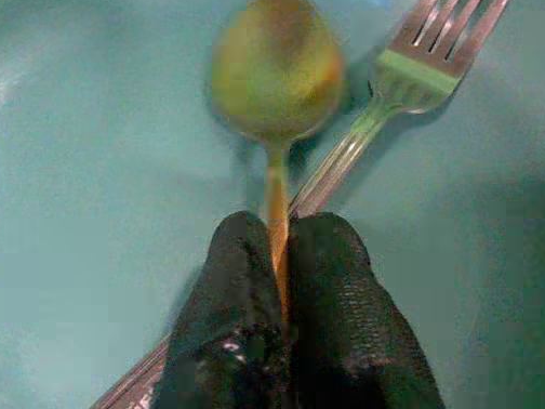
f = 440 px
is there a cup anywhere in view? No, there's no cup in view.
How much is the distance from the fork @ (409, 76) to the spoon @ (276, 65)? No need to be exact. 35 mm
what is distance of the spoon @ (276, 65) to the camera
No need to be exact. 113 mm
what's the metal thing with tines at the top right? a fork
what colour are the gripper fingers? black
